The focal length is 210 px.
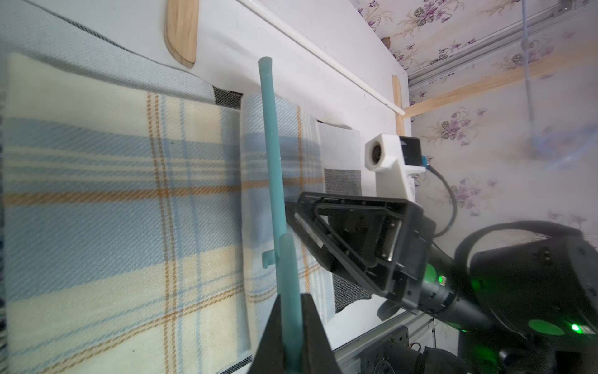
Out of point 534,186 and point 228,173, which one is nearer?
point 228,173

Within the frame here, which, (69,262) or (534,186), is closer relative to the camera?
(69,262)

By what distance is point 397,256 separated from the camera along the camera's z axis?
142mm

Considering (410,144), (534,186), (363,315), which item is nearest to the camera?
(410,144)

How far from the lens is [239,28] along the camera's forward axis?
0.29m

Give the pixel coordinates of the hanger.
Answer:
[272,145]

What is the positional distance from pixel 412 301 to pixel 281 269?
118 mm

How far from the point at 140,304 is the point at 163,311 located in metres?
0.02

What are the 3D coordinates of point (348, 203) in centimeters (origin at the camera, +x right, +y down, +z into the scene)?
(4.1, 1.3, 16.3)

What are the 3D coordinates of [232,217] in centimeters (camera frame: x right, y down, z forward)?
(-6.7, 3.3, 22.3)

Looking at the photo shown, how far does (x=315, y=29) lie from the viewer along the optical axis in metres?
0.41

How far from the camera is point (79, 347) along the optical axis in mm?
139

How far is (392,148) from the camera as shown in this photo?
0.20 meters

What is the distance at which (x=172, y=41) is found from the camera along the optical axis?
218mm

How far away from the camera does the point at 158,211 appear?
178 millimetres

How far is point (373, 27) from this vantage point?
61.6cm

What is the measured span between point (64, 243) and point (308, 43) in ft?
1.31

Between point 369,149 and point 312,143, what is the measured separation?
0.07 metres
